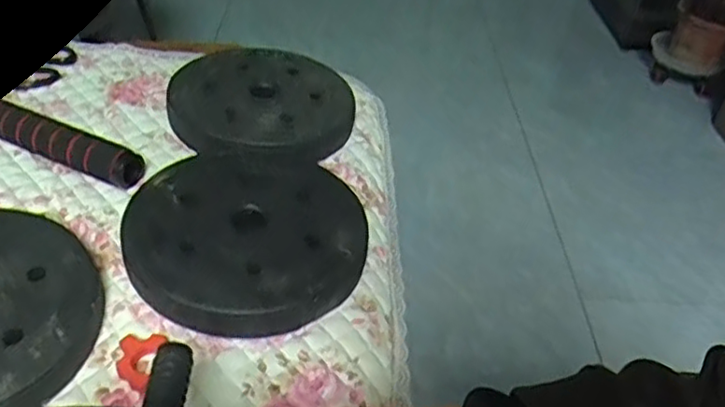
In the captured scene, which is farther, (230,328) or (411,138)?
(411,138)

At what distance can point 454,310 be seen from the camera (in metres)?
1.16

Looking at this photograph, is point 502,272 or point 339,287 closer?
point 339,287

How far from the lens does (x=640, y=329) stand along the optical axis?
1169 millimetres

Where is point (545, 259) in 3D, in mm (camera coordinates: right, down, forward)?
(360, 111, 1288)

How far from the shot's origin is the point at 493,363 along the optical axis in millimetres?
1075

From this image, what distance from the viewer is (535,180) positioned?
1.52 m

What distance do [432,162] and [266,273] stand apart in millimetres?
1006

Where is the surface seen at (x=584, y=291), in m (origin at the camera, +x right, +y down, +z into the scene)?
(0.424, 0.169, 1.248)

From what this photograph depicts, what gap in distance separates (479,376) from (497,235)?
36.7 cm

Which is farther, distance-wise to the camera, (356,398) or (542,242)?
(542,242)

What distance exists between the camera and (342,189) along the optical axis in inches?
25.71

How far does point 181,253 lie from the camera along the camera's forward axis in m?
0.56

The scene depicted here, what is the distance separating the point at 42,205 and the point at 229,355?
0.849 feet

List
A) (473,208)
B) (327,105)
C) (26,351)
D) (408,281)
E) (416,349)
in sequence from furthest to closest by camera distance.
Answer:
(473,208), (408,281), (416,349), (327,105), (26,351)

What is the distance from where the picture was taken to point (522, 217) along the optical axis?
4.483 feet

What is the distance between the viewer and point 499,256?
1263 millimetres

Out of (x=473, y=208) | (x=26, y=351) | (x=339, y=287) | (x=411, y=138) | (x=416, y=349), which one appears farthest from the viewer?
(x=411, y=138)

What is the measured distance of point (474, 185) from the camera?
1.45 metres

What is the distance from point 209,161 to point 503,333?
2.208 feet

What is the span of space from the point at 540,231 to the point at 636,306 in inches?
9.64

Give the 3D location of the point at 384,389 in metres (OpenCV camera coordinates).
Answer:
(0.018, 0.152, 0.533)

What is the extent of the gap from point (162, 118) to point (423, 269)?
0.62 meters
